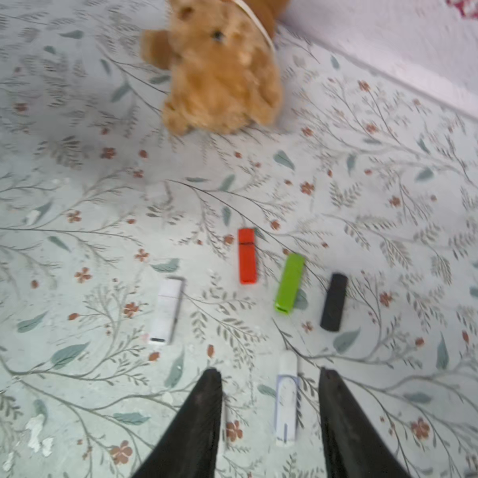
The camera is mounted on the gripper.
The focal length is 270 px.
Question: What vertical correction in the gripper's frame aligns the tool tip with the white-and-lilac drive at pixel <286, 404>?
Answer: Go 13.4 centimeters down.

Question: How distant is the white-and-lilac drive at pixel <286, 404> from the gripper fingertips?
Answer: 15.7 centimeters, roughly.

